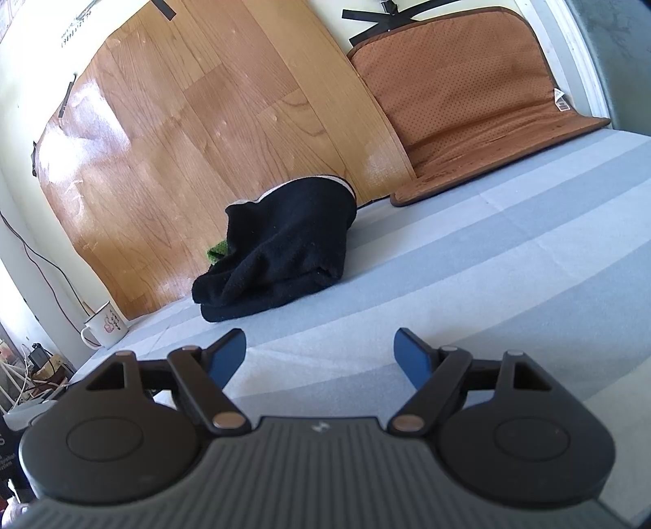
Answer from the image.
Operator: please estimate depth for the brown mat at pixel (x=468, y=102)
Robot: 39.1 cm.
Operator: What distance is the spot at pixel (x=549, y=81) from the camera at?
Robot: 36.9 cm.
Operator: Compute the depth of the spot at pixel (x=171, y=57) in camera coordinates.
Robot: 34.1 cm.
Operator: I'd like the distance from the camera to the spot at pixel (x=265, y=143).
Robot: 42.7 cm.
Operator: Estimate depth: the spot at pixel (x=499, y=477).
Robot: 3.8 cm.
